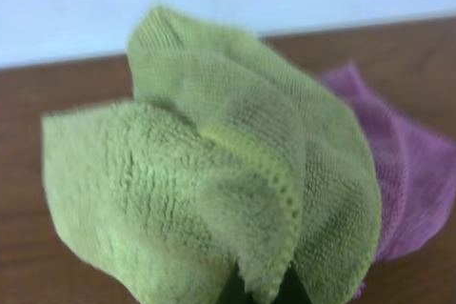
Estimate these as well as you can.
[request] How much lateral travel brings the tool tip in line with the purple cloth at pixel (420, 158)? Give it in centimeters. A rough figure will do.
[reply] 11 cm right.
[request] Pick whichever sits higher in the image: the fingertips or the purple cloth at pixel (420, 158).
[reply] The purple cloth at pixel (420, 158).
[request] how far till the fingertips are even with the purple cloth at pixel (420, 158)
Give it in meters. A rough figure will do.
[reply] 0.11 m.
